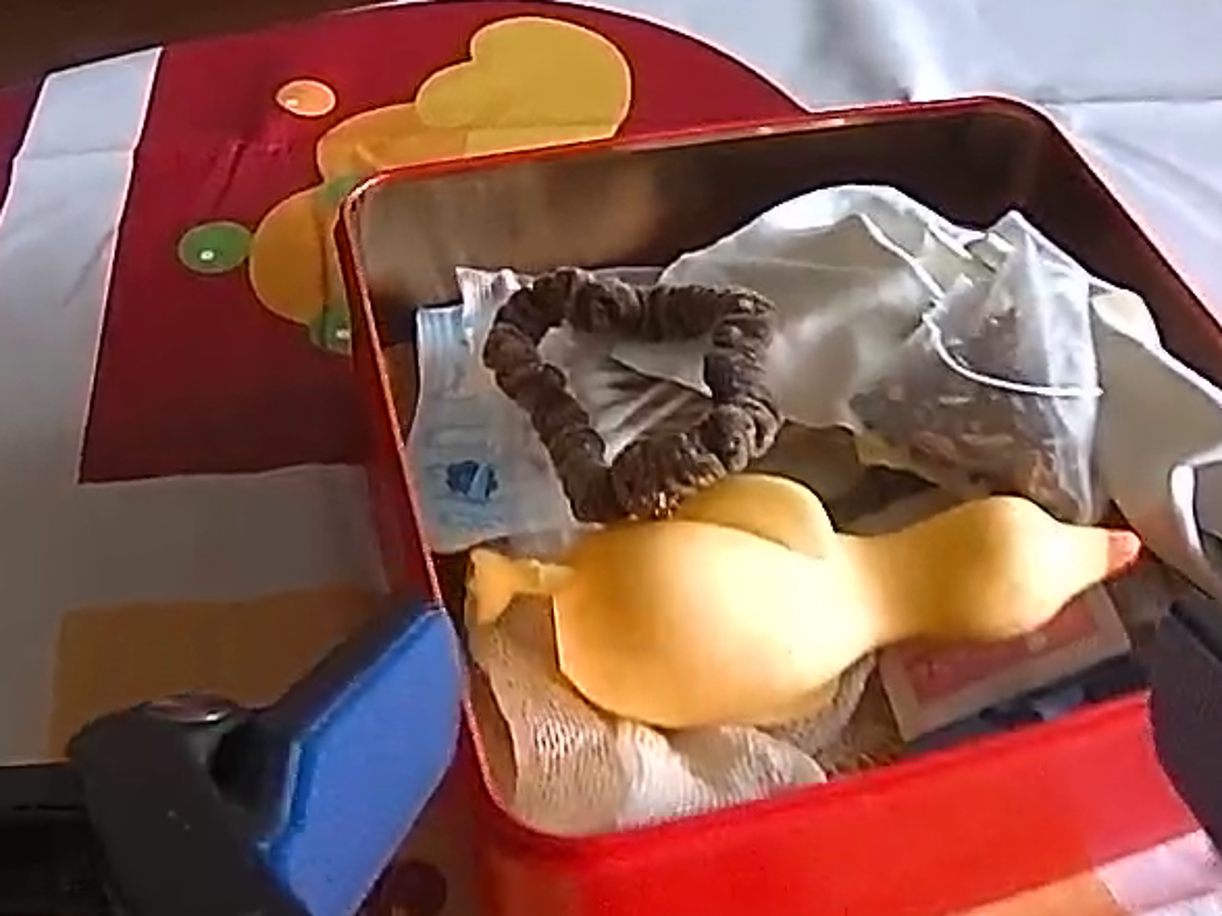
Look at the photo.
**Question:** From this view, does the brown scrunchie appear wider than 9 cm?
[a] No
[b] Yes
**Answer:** a

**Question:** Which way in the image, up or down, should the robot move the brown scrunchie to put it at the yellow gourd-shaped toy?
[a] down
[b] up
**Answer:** a

